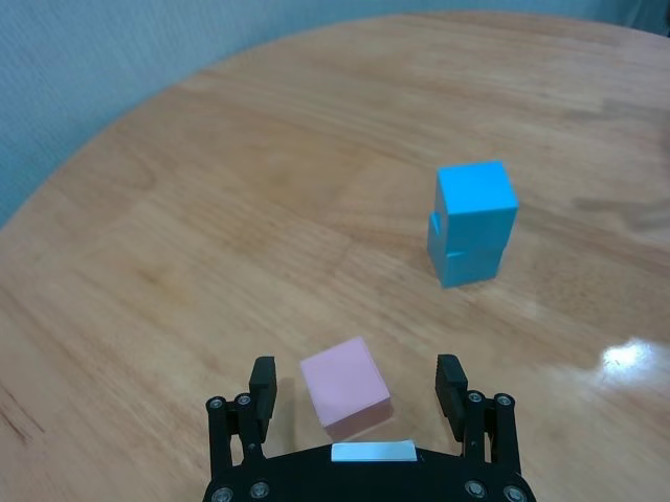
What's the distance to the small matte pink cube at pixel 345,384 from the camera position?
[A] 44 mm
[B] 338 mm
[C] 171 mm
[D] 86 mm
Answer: C
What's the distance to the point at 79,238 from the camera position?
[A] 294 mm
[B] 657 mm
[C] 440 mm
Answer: A
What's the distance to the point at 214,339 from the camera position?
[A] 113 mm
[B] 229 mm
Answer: B
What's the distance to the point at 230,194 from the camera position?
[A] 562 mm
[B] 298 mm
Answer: B
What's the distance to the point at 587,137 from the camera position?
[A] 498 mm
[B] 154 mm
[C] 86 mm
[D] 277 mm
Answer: D
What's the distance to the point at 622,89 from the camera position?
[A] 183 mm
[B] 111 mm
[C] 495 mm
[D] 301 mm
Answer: D
